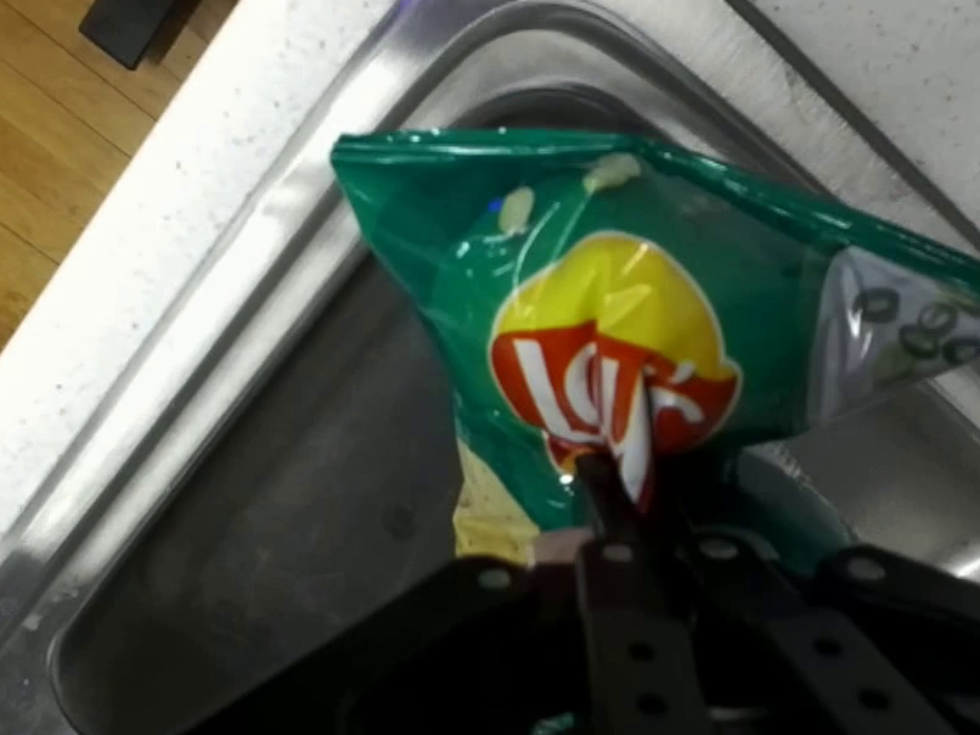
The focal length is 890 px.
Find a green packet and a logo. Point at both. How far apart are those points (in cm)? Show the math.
Green packet: at (672, 308), depth ≈ 13.9 cm
Logo: at (613, 369), depth ≈ 14.1 cm
Gap in the image plane ≈ 1.3 cm
Depth gap = 14.1 - 13.9 = 0.2 cm
Distance = √(gap in the image plane² + depth gap²) = √(1.3² + 0.2²) = 1.3 cm
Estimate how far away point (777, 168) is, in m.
0.32
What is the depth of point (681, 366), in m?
0.14
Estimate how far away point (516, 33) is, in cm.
30.2
